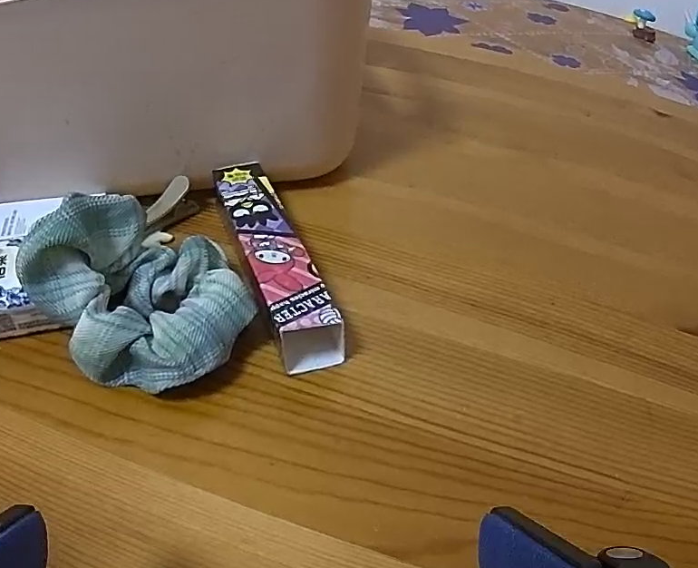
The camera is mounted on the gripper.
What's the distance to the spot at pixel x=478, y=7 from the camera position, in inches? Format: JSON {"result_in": 23.5}
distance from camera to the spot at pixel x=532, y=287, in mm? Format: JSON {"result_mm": 302}
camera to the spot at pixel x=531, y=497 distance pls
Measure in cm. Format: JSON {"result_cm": 22.0}
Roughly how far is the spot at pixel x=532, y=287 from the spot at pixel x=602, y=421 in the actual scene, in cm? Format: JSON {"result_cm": 7.6}
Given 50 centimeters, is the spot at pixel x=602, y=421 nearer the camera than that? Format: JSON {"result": true}
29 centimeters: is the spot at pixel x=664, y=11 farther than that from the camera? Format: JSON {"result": true}
